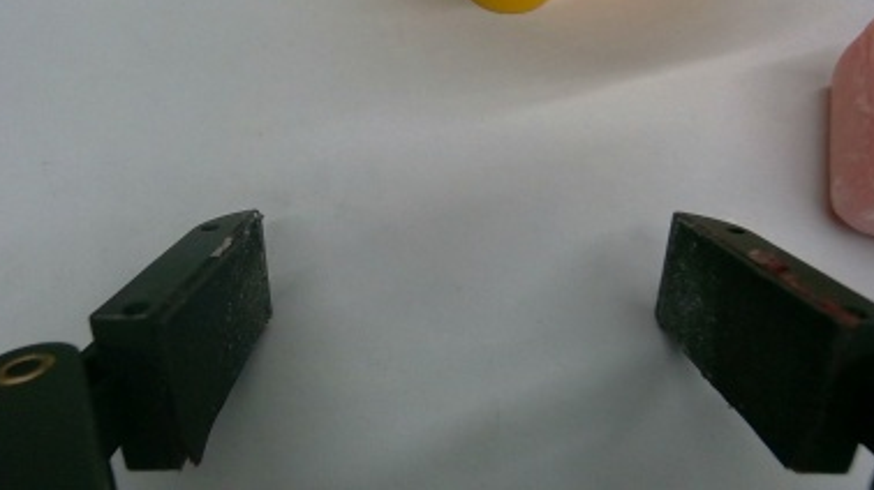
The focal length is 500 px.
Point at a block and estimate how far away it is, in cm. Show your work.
Position in the image: (872, 132)
Edges: (867, 28), (867, 234)
Size in pixels = 234 - 28 = 206 px
Actual size: about 4.2 cm
Depth = focal length * actual size / size in pixels = 500 * 4.2 / 206 = 10.2 cm
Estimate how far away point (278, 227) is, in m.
0.110
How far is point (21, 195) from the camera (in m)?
0.112
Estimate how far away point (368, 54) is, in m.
0.134
